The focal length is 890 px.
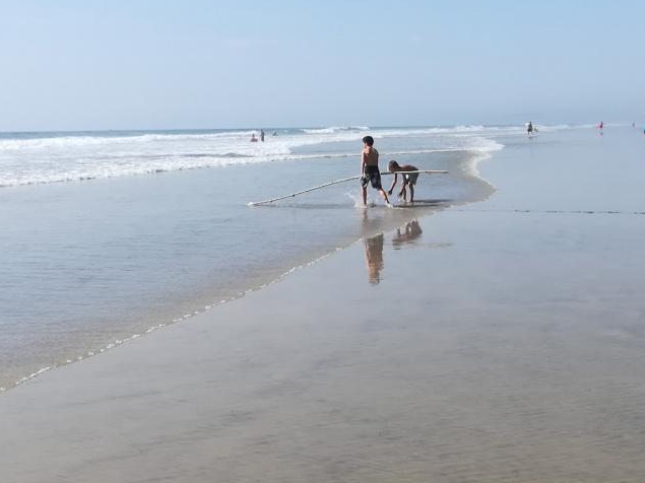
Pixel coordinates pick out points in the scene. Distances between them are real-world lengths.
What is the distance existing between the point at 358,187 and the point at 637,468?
72.7 ft

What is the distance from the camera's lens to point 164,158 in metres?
47.9

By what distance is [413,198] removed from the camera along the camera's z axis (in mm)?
20671

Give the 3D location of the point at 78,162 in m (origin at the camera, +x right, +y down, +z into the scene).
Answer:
(-11.48, -3.78, 43.98)

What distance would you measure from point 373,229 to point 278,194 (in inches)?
342

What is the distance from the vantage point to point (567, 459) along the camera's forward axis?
4.16 m

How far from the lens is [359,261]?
37.2ft

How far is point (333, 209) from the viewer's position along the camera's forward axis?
18.9 m

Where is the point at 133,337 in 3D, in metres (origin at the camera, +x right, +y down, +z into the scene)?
(-1.53, 0.78, 7.56)

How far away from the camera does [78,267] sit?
11599 mm

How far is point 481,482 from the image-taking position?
13.0 ft

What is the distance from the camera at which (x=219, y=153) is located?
56570 mm

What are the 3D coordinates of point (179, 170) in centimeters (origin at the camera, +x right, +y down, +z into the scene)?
(-562, -283, 3629)

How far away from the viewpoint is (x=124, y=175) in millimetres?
33564
